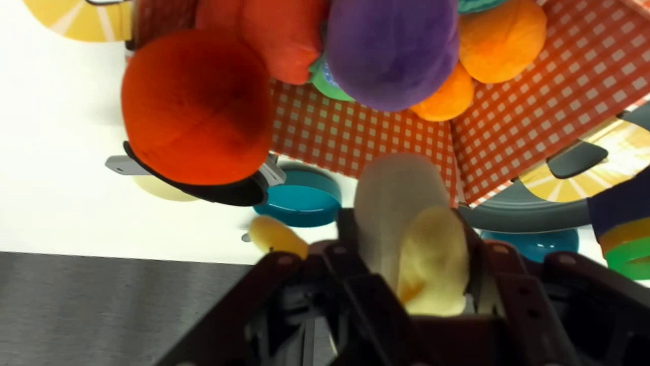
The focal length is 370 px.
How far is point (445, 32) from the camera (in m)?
0.18
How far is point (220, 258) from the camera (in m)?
0.75
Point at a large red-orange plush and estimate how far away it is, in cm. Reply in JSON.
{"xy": [198, 106], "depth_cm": 17.8}
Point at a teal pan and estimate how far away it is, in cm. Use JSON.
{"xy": [300, 200], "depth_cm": 51.6}
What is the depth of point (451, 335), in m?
0.09
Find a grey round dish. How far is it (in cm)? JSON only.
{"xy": [527, 213], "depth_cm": 49.0}
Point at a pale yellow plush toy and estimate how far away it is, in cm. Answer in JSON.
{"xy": [436, 264], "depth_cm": 13.0}
